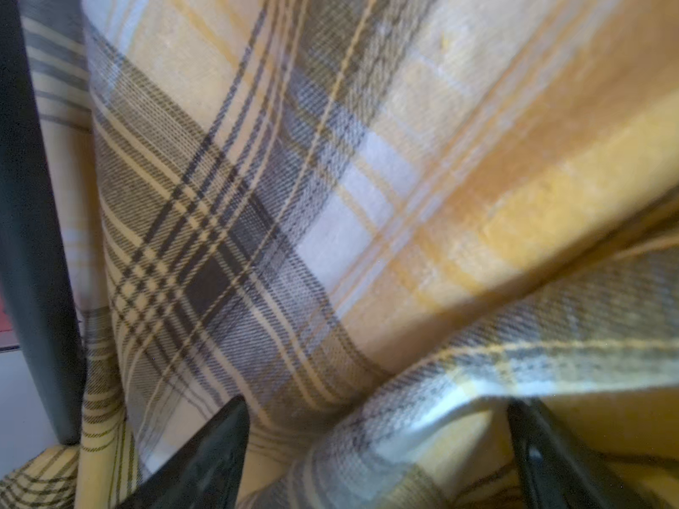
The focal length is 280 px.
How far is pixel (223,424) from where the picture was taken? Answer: About 84 millimeters
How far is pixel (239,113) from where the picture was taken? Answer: About 94 millimeters
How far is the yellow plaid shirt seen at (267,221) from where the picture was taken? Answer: About 98 millimeters
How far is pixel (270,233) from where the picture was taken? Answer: About 99 millimeters
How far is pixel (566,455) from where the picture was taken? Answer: About 62 millimeters
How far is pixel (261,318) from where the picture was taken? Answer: About 110 millimeters
